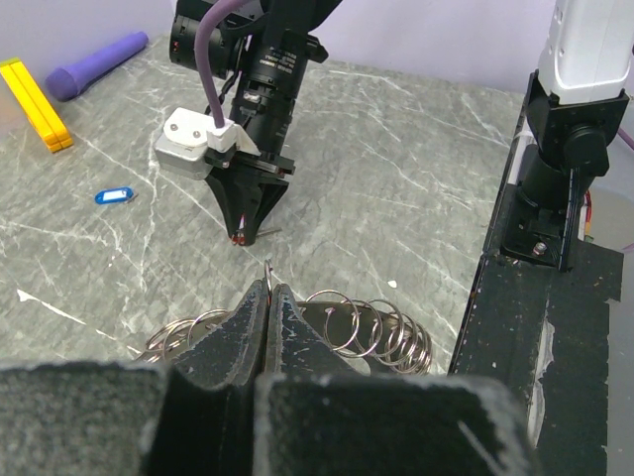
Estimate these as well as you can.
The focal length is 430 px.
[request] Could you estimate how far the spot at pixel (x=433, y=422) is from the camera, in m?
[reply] 0.03 m
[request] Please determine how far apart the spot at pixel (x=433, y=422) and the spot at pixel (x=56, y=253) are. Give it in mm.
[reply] 537 mm
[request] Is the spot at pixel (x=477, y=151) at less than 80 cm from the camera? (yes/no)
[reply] yes
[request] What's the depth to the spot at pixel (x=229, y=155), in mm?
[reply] 336 mm
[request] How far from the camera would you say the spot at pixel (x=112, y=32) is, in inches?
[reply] 30 in
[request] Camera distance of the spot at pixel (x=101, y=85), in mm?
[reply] 727 mm
